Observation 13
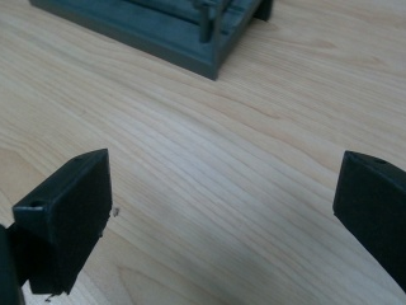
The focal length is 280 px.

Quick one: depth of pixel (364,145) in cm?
17.1 centimeters.
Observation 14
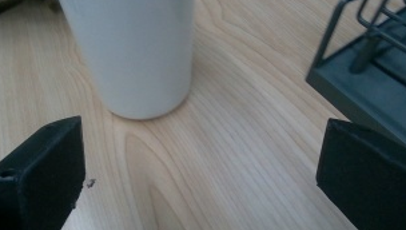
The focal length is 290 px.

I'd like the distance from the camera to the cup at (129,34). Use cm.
13.4 centimeters.
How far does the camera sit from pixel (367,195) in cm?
7.9 centimeters.
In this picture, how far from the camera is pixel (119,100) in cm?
17.2 centimeters.
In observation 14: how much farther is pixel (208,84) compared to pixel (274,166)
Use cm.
4.0 centimeters.
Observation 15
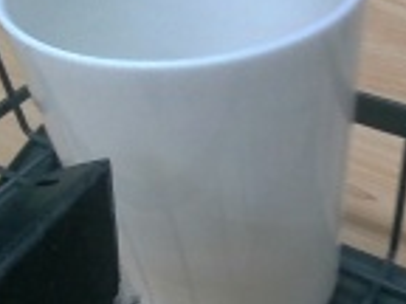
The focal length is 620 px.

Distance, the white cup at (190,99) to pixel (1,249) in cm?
4.2 centimeters.
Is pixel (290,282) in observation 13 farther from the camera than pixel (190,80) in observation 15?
Yes.
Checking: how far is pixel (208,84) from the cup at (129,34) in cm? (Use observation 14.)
8.7 centimeters.
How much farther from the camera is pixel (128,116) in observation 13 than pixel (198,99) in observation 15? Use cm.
8.7 centimeters.
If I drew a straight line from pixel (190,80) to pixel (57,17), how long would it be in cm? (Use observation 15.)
5.6 centimeters.
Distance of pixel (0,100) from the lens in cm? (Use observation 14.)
19.5 centimeters.
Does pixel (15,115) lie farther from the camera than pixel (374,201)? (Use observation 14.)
Yes.
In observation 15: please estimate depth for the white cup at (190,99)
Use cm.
10.2 centimeters.
